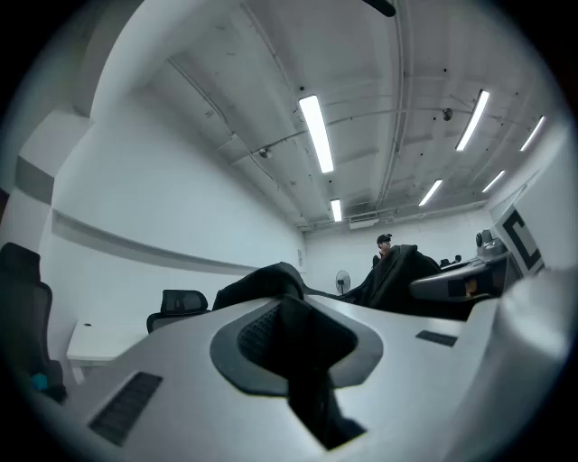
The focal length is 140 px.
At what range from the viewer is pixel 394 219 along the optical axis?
12.285ft

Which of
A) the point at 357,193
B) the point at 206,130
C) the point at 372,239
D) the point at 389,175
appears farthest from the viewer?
the point at 372,239

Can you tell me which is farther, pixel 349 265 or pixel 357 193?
pixel 349 265

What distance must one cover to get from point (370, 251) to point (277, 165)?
3.765m

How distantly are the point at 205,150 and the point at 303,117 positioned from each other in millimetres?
1298

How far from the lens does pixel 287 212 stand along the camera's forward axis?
11.701ft

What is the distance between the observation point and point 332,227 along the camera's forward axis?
4.612m

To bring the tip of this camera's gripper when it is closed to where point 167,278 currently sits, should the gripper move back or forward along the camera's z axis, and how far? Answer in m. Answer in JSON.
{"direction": "forward", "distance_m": 0.889}

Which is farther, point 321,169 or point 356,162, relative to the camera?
point 356,162

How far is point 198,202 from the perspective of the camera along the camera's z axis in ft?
4.418

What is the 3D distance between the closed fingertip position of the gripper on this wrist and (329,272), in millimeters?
4534

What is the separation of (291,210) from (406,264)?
133.84 inches

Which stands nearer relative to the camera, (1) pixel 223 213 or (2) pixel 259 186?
(1) pixel 223 213

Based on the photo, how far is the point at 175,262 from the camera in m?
1.113

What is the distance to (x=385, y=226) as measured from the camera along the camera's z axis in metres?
3.983

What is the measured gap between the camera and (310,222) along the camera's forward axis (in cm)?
429.8

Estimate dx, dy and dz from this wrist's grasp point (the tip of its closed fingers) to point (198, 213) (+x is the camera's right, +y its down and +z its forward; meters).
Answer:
(-0.996, -0.240, 1.220)

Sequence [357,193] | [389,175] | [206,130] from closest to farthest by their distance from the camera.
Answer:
[206,130]
[389,175]
[357,193]

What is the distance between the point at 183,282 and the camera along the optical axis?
1.143 metres

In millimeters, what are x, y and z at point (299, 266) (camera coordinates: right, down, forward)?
(328, 1088, 3981)

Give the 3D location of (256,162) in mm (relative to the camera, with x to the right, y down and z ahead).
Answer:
(-473, -1020, 1900)

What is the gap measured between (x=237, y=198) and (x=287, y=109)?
1.450 metres

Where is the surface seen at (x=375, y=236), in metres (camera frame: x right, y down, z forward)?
(2.848, 0.213, 4.028)

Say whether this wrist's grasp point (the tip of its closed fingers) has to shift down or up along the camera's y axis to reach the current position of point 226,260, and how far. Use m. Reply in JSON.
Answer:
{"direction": "down", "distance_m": 0.322}

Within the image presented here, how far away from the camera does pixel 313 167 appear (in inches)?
95.46

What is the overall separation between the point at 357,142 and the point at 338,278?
3.581m

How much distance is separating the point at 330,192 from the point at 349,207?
1.099 metres
